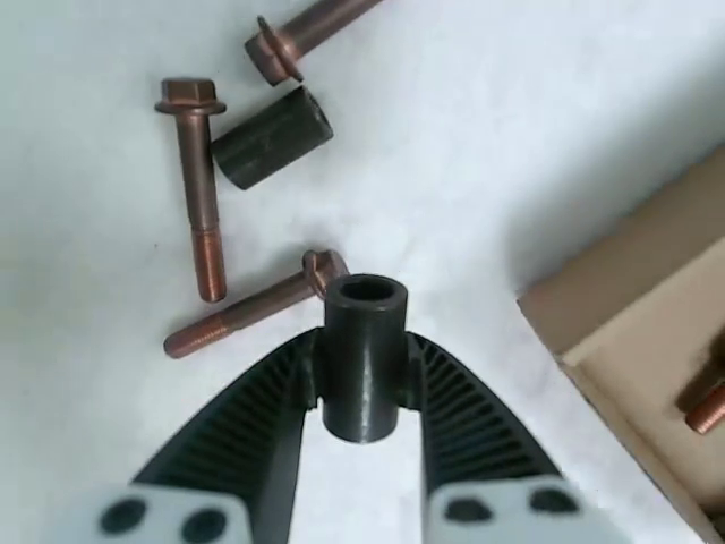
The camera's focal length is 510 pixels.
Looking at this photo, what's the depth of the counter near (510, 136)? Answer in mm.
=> 161
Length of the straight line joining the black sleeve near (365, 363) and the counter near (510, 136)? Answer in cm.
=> 9.0
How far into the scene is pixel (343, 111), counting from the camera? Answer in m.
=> 0.158
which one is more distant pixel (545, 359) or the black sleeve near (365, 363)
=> pixel (545, 359)
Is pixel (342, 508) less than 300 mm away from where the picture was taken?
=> Yes.
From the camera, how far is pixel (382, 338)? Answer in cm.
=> 11.5
